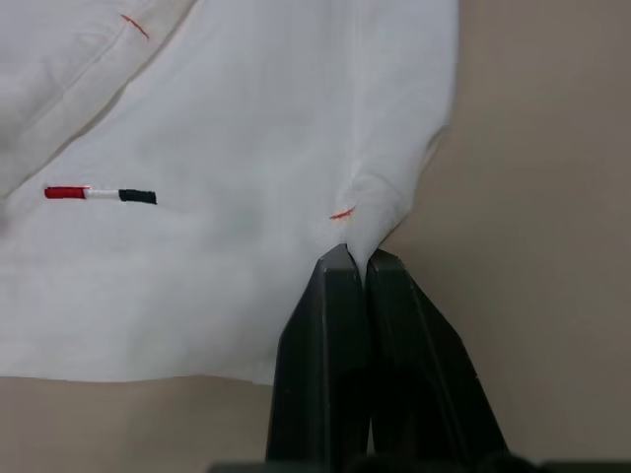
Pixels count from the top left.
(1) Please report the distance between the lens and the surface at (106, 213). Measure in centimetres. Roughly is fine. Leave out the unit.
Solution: 11
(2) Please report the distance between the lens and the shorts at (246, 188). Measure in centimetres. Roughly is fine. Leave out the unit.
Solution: 10
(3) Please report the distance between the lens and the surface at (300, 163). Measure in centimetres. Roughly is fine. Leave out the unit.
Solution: 11
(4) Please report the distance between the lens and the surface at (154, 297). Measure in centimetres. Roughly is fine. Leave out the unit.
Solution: 10
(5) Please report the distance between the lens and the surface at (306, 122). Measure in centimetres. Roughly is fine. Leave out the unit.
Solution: 11
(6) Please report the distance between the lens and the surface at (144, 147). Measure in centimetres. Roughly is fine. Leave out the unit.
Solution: 11
